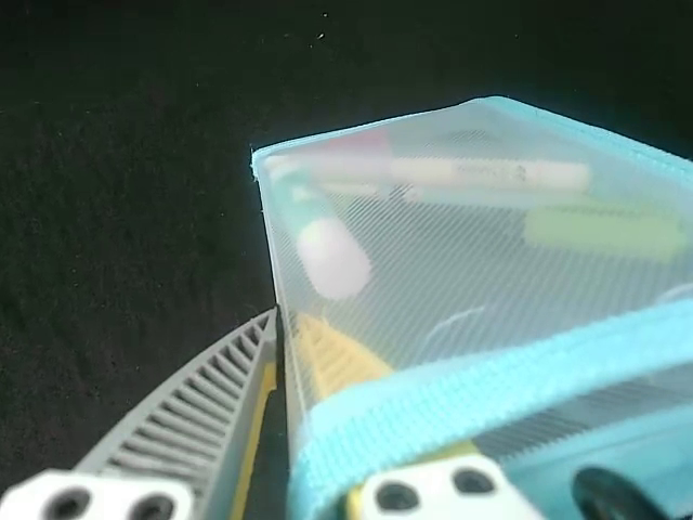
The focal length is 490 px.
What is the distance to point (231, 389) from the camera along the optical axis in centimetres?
10.1

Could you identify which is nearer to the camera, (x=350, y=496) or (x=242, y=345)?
(x=350, y=496)

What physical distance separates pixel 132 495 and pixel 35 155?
14.14 inches

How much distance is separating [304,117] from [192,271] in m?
0.135

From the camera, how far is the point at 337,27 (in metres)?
0.350

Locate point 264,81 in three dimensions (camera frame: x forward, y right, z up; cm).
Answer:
(35.1, -5.0, 12.2)

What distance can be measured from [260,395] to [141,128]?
0.988ft

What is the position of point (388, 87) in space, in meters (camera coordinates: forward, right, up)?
(0.349, 0.038, 0.118)

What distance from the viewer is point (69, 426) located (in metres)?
0.350

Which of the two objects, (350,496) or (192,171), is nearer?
(350,496)

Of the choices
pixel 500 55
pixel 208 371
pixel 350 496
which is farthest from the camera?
pixel 500 55

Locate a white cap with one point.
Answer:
[330,254]

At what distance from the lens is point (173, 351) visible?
13.62 inches

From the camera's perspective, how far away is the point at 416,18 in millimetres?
347

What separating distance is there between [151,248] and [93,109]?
0.108 metres

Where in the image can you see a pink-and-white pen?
(478, 171)

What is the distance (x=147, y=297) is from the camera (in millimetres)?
348

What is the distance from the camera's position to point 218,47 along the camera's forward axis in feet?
1.157

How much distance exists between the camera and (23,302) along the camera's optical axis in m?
0.355

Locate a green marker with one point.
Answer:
(606,233)
